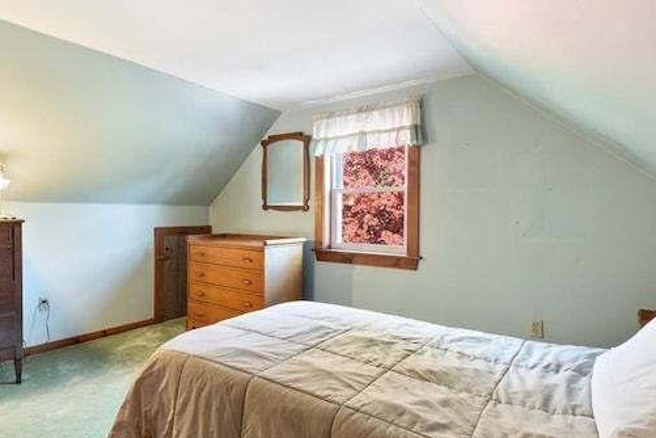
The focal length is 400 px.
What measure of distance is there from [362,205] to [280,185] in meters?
0.90

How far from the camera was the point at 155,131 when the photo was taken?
10.7ft

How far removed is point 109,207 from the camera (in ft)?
12.3

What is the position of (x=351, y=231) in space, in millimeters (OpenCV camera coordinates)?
(206, 118, 3692)

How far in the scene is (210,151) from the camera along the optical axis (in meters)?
3.87

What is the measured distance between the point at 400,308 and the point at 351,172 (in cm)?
128

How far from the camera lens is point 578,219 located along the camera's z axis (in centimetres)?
267

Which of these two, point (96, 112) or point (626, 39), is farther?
point (96, 112)

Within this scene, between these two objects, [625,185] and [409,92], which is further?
[409,92]

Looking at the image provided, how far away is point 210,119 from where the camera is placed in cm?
351

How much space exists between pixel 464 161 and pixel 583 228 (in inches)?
34.6

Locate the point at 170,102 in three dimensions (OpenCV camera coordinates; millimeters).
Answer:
(-1243, -911, 3093)

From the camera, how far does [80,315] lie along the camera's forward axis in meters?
3.48

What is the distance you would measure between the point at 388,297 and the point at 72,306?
281cm

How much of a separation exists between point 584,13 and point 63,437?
2.82 meters

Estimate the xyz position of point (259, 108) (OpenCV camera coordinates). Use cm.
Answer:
(-65, -104, 376)

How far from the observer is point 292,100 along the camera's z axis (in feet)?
11.9

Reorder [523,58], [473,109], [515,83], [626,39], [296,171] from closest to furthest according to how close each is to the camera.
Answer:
1. [626,39]
2. [523,58]
3. [515,83]
4. [473,109]
5. [296,171]

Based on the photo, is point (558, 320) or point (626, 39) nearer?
point (626, 39)

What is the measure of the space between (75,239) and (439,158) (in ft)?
10.6

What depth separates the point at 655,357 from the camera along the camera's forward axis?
1080 millimetres

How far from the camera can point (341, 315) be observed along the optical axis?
2034 millimetres

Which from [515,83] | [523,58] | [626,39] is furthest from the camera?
[515,83]
